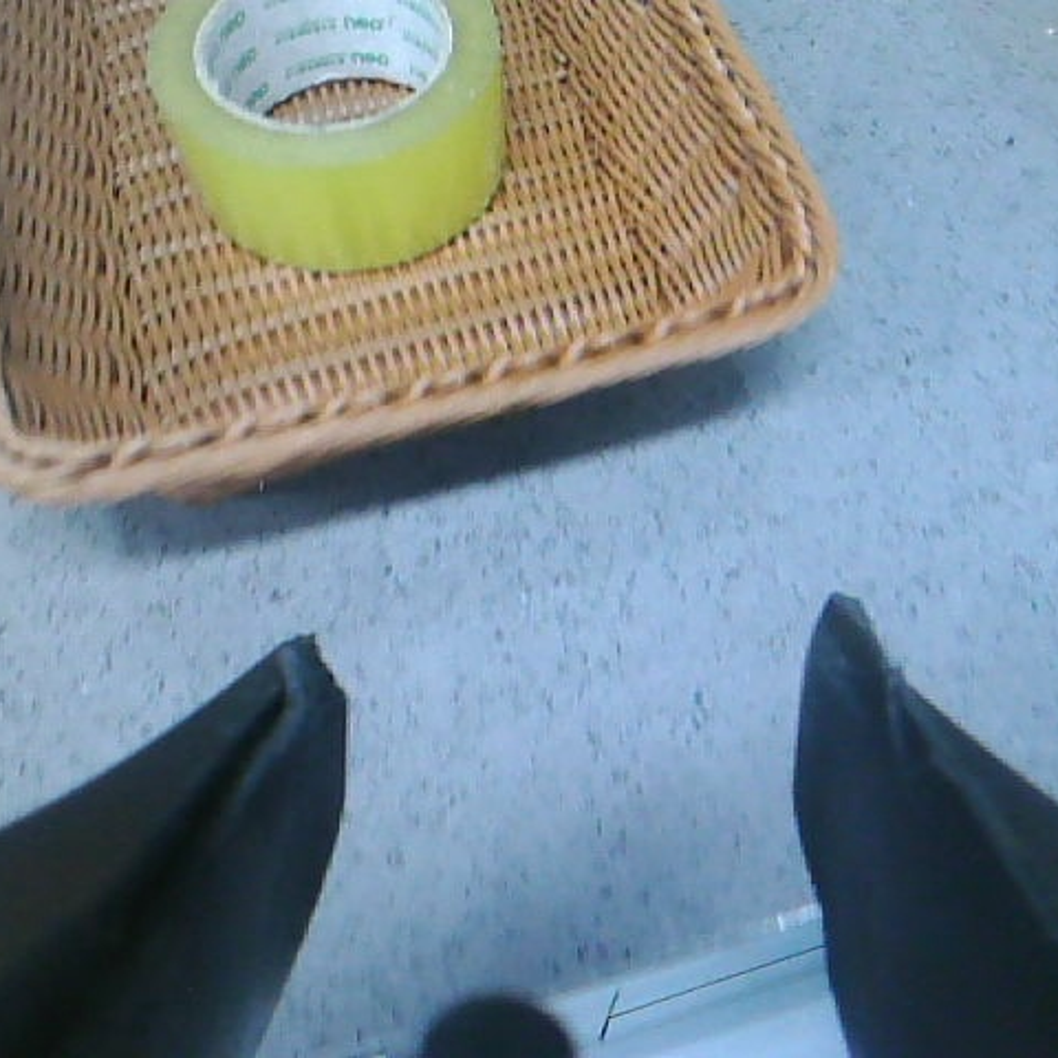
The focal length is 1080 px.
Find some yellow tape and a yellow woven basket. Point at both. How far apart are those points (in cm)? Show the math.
Yellow tape: pixel (366, 192), depth ~ 33.2 cm
Yellow woven basket: pixel (128, 353), depth ~ 34.4 cm
Gap across the image ~ 9.1 cm
Depth gap = 34.4 - 33.2 = 1.2 cm
Total distance = sqrt(gap across the image**2 + depth gap**2) = sqrt(9.1**2 + 1.2**2) = 9.2 cm
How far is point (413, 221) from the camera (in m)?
0.350
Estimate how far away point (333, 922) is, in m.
0.275
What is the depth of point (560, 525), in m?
0.333
